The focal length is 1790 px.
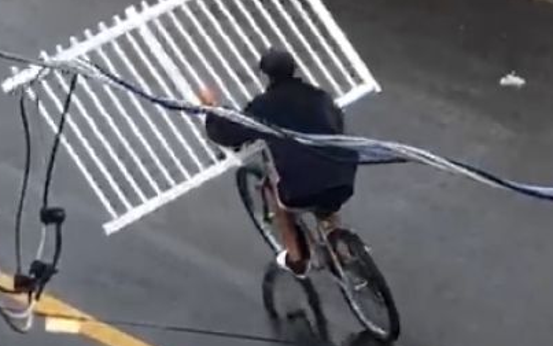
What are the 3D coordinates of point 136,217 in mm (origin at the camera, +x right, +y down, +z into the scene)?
(-766, 244, 9870)

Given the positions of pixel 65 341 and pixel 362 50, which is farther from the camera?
pixel 362 50

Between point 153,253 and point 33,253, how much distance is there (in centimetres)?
79

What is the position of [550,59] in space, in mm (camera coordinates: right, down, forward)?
(1924, -794, 12512)

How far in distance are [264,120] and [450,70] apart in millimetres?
3554

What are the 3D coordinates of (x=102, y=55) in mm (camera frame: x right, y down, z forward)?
(-1231, -830, 12735)

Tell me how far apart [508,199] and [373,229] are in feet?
2.88

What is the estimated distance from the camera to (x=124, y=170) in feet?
35.0

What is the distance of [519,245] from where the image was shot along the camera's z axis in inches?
427

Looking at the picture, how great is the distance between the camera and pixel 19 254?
449 inches

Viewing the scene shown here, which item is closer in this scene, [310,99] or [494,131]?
[310,99]

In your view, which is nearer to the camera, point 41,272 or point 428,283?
point 41,272

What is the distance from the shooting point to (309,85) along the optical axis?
950 centimetres

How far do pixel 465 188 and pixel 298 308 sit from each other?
4.98 feet

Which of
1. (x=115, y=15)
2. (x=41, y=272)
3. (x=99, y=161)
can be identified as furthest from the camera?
(x=115, y=15)

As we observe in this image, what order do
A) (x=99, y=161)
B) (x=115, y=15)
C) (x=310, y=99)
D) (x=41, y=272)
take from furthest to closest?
1. (x=115, y=15)
2. (x=99, y=161)
3. (x=310, y=99)
4. (x=41, y=272)

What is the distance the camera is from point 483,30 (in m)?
13.0

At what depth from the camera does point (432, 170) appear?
11.6 m

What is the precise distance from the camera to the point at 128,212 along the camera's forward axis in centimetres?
1049

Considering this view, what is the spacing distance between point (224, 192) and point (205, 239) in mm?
487

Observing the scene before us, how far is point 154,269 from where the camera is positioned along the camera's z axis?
11.1m

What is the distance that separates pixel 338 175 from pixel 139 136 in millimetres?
2210

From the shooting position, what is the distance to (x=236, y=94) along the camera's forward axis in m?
12.4
